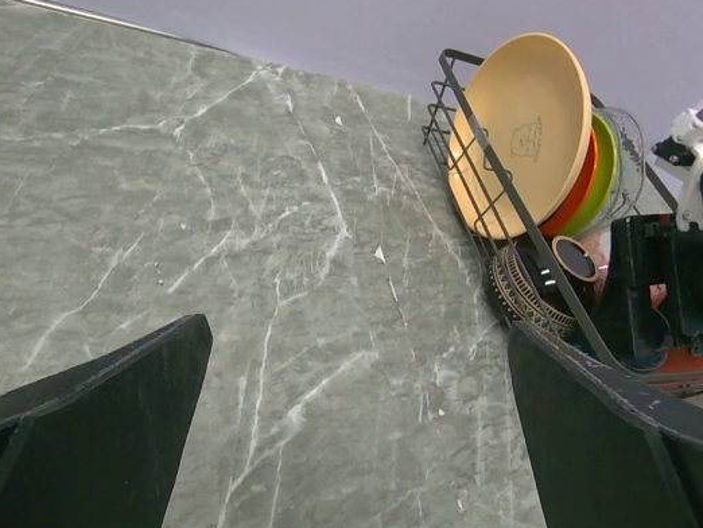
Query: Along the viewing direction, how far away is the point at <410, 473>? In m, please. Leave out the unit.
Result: 0.377
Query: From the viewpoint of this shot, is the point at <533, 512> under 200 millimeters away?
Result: No
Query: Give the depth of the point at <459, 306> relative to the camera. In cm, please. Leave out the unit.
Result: 50.3
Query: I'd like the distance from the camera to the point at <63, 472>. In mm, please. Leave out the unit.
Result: 85
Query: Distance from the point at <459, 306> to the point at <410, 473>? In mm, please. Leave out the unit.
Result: 179
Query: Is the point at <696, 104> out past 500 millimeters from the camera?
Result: Yes
